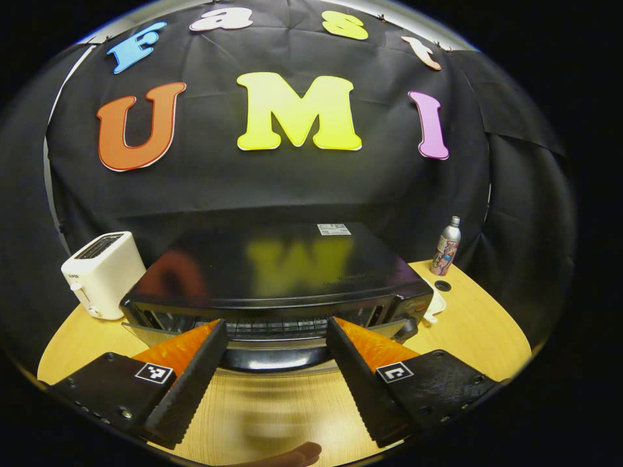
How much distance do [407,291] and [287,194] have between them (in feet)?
1.321

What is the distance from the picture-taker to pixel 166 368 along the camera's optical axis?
0.055m

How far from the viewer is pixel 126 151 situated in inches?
13.64

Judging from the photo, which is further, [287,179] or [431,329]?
[287,179]

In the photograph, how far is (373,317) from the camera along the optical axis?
18.8 cm

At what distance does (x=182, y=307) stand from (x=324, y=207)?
1.477 feet

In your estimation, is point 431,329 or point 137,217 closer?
point 431,329

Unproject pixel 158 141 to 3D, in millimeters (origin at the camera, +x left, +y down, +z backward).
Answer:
(379, -278, -374)

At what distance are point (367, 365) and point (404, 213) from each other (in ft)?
1.998

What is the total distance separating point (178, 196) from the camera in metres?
0.439

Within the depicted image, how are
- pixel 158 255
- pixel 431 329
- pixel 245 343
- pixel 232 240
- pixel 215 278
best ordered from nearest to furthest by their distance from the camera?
pixel 245 343, pixel 215 278, pixel 232 240, pixel 431 329, pixel 158 255

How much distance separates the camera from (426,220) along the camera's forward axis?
2.109 ft

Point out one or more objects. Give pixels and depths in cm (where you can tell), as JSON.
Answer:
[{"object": "small bottle", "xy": [448, 246], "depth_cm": 44.3}, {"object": "white toaster", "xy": [102, 272], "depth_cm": 22.5}, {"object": "black disc", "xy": [442, 285], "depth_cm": 44.1}, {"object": "wooden table", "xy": [469, 324]}, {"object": "door handle", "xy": [274, 358]}, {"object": "black electric oven", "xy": [281, 263], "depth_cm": 21.4}]

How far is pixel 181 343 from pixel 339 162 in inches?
20.78

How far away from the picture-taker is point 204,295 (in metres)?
0.152

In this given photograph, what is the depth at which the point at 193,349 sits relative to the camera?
85 mm

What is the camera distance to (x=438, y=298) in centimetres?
37.8

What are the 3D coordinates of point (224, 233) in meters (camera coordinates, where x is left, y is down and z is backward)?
(0.128, 0.000, -0.286)
